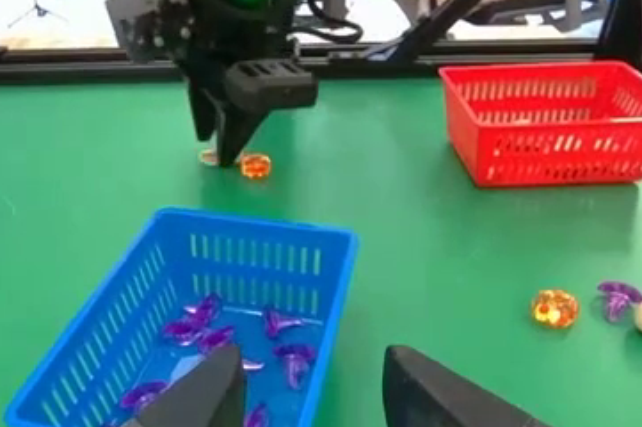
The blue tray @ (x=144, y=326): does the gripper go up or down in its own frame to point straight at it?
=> Down
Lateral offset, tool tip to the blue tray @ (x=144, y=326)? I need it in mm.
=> Left 70 mm
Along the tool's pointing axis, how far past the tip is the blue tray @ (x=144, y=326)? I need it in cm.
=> Approximately 17.6 cm
